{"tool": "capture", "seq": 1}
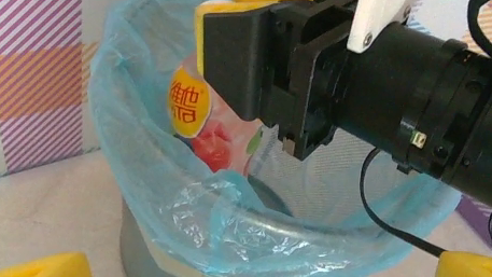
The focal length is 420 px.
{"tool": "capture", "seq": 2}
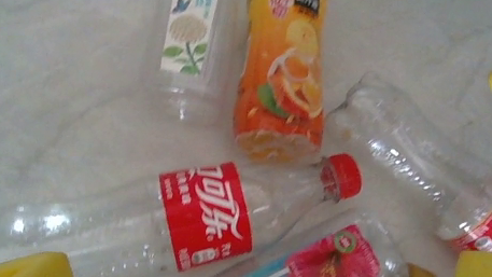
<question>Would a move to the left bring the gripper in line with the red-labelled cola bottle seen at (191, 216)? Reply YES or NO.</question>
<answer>YES.</answer>
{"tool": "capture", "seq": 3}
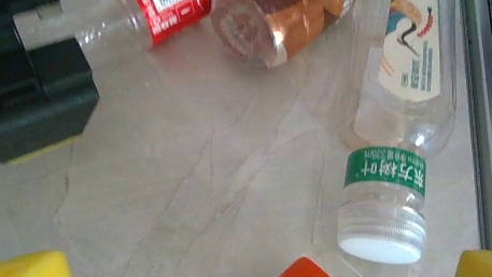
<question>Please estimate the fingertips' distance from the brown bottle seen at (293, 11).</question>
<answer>About 17.5 centimetres.</answer>
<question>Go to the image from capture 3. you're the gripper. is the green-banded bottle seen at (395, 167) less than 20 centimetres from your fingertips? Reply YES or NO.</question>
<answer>YES.</answer>
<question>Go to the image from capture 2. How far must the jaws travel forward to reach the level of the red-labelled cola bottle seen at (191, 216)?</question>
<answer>About 11.8 centimetres.</answer>
